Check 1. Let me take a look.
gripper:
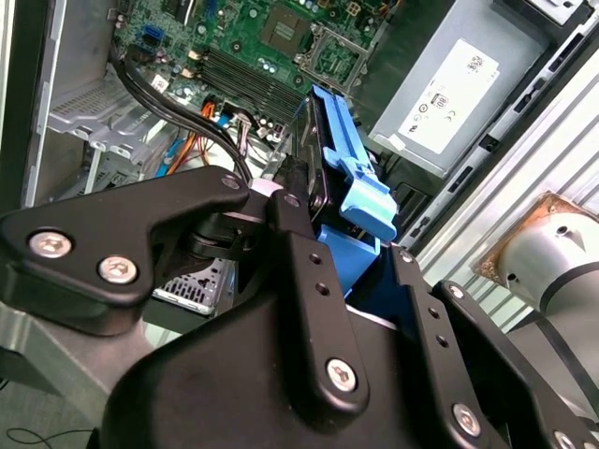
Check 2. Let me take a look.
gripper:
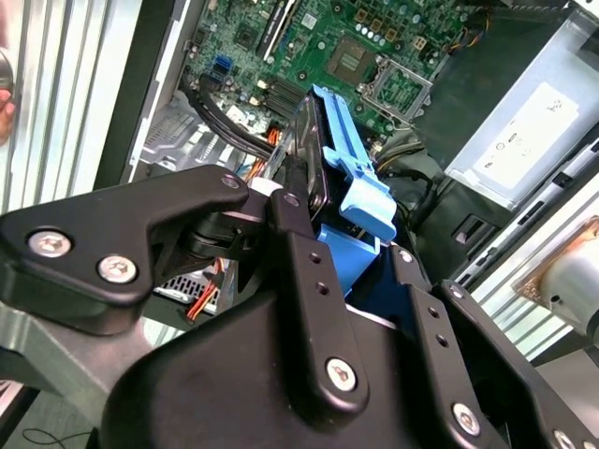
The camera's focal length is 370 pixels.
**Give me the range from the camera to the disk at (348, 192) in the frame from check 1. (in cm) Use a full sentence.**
Seen from the camera, the disk at (348, 192) in the frame from check 1 lies at a depth of 12.4 centimeters.

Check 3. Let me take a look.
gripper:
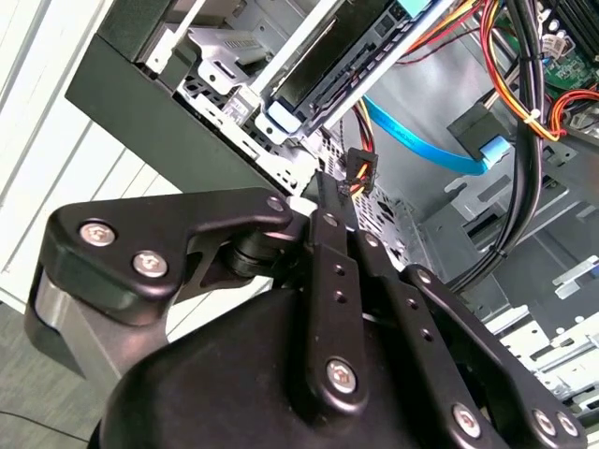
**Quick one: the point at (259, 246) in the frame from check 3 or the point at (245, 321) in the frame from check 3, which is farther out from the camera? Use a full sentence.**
Checking the point at (245, 321) in the frame from check 3 against the point at (259, 246) in the frame from check 3, the farther from the camera turns out to be the point at (259, 246) in the frame from check 3.

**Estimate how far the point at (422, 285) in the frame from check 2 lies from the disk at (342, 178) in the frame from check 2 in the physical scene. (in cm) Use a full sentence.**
A string stretched from the disk at (342, 178) in the frame from check 2 to the point at (422, 285) in the frame from check 2 would measure 5.0 centimeters.

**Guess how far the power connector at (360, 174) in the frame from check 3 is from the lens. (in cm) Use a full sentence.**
Seen from the camera, the power connector at (360, 174) in the frame from check 3 lies at a depth of 18.6 centimeters.

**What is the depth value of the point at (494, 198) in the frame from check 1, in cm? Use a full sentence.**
The camera's distance to the point at (494, 198) in the frame from check 1 comes out to 50.9 centimeters.

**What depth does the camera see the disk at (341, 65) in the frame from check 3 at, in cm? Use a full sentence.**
The disk at (341, 65) in the frame from check 3 is at a depth of 17.1 centimeters.

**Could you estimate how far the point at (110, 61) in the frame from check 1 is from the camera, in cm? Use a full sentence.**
The camera is separated from the point at (110, 61) in the frame from check 1 by 38.7 centimeters.

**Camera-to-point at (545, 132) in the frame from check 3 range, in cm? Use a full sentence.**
The camera depth at the point at (545, 132) in the frame from check 3 is 22.3 centimeters.

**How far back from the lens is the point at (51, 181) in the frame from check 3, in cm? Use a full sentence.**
The distance from the camera to the point at (51, 181) in the frame from check 3 is 39.5 centimeters.

